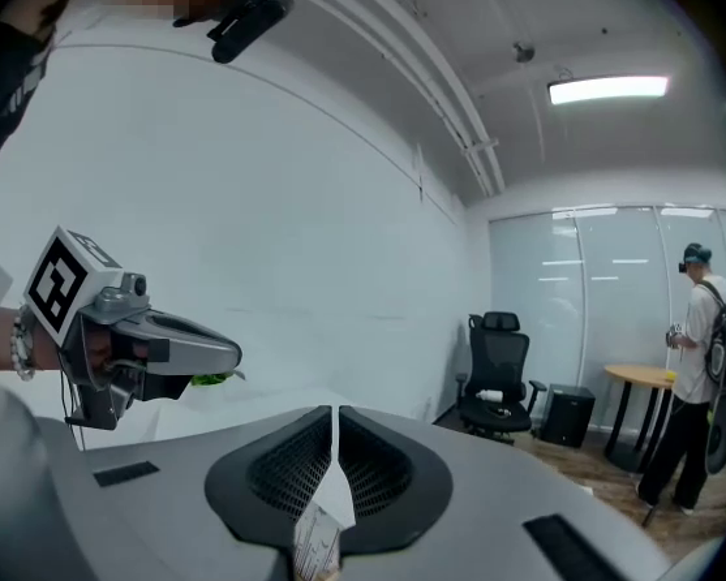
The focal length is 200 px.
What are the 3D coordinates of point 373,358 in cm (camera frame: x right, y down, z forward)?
(6.1, 37.6, 104.7)

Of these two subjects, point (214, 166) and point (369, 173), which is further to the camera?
point (369, 173)

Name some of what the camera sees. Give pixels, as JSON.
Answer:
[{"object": "card", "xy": [316, 545]}]

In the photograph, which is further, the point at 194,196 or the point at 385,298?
the point at 385,298

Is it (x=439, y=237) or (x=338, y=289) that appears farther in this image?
(x=439, y=237)

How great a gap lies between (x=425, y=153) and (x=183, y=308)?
7.386ft

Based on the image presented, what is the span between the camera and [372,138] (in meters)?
1.150

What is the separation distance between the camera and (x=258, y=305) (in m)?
0.635

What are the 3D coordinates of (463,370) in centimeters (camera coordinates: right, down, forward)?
(127.8, 98.0, 224.5)

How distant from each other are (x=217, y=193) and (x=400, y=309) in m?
1.118

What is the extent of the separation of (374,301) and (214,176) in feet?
3.000

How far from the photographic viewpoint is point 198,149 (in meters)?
0.477

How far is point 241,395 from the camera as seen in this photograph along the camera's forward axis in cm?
54.8

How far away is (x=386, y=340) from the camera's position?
113.6 centimetres

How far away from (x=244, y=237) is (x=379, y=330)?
0.813 m

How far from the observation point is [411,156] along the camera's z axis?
1519 millimetres

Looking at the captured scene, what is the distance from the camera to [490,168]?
1.931 metres

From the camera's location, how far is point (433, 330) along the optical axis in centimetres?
159.2
